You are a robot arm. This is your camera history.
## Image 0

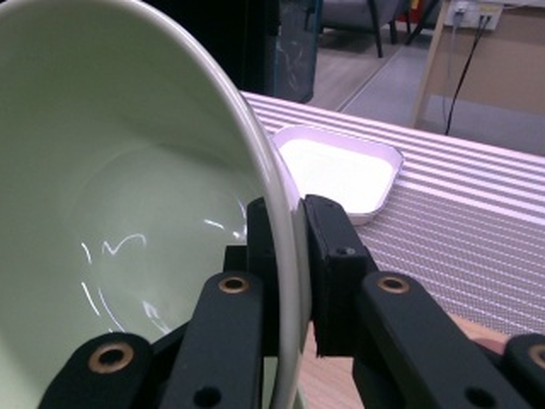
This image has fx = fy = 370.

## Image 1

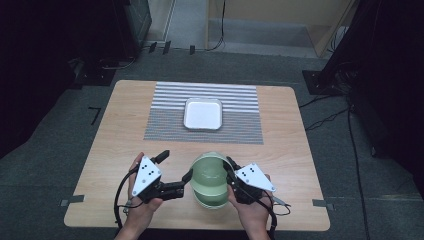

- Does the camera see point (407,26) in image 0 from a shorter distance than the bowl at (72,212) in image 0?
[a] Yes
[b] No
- [b] No
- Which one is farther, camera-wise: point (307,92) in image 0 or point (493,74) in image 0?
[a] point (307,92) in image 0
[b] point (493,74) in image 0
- [a] point (307,92) in image 0
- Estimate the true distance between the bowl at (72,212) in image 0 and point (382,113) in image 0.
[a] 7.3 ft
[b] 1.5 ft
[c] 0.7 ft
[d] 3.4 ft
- [a] 7.3 ft
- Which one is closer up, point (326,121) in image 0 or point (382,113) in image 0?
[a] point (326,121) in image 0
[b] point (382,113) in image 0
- [a] point (326,121) in image 0
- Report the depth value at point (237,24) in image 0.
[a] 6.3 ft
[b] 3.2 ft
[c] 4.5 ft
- [c] 4.5 ft
